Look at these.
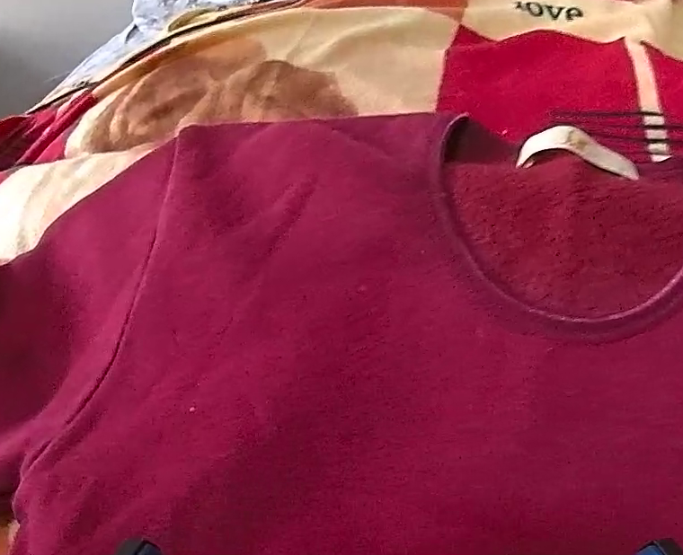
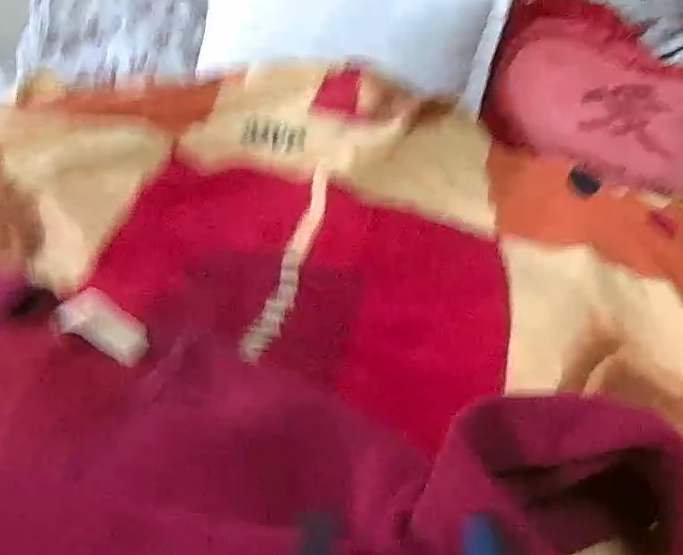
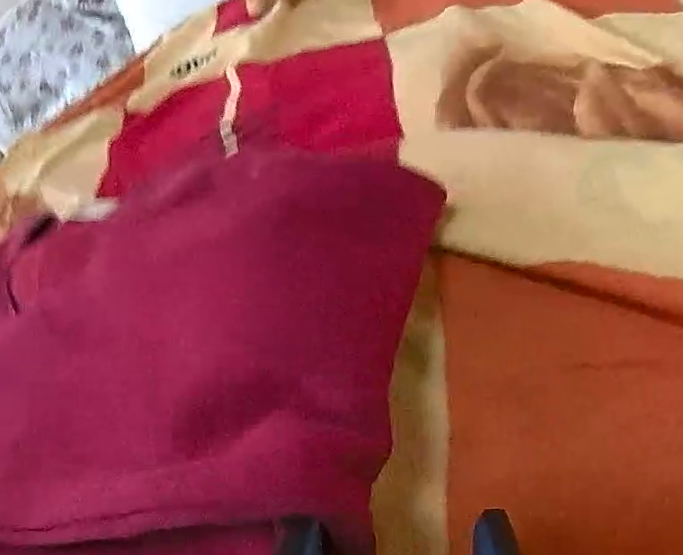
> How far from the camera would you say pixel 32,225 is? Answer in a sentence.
Relative to the camera, pixel 32,225 sits at a depth of 33.7 cm.
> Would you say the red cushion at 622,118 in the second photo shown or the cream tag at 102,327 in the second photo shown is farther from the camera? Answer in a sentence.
In terms of distance to the camera, between the red cushion at 622,118 in the second photo shown and the cream tag at 102,327 in the second photo shown the larger belongs to the red cushion.
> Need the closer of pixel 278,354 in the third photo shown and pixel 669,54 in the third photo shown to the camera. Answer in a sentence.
Looking at pixel 278,354 in the third photo shown and pixel 669,54 in the third photo shown, what sits nearer the lens is pixel 278,354 in the third photo shown.
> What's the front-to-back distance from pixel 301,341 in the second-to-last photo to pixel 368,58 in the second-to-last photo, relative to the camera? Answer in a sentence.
Compared with pixel 301,341 in the second-to-last photo, pixel 368,58 in the second-to-last photo is farther from the lens by 35.2 cm.
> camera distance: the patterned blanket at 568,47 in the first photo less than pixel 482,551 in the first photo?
No.
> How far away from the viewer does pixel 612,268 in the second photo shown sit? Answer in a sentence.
The camera is separated from pixel 612,268 in the second photo shown by 34.1 cm.
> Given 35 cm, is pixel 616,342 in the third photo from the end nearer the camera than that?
Yes.
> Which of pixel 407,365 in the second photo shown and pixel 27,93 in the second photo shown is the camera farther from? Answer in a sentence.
Of pixel 407,365 in the second photo shown and pixel 27,93 in the second photo shown, the one farther from the camera is pixel 27,93 in the second photo shown.
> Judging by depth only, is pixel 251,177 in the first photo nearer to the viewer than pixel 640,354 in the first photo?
No.
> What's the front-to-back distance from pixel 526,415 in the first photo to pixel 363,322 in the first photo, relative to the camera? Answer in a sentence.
Pixel 363,322 in the first photo is more remote from the camera than pixel 526,415 in the first photo by 3.1 cm.
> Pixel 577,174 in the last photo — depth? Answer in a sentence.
From the lens, pixel 577,174 in the last photo is about 21.1 cm away.
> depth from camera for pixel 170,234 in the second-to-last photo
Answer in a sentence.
The depth of pixel 170,234 in the second-to-last photo is 35.7 cm.
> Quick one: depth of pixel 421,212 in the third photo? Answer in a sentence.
The depth of pixel 421,212 in the third photo is 20.8 cm.
